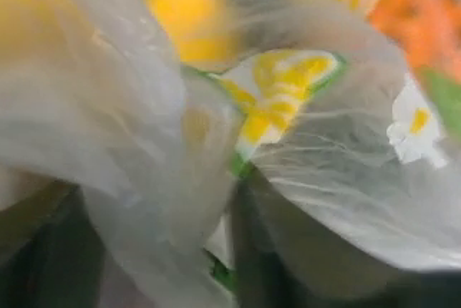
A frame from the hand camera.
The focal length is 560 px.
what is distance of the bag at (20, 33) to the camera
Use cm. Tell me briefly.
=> I'd say 14.7 centimeters.
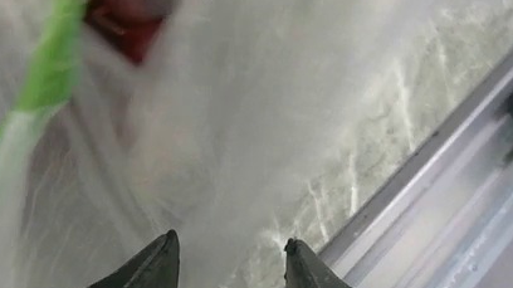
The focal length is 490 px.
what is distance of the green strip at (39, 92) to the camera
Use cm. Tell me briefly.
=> I'd say 17.4 centimeters.
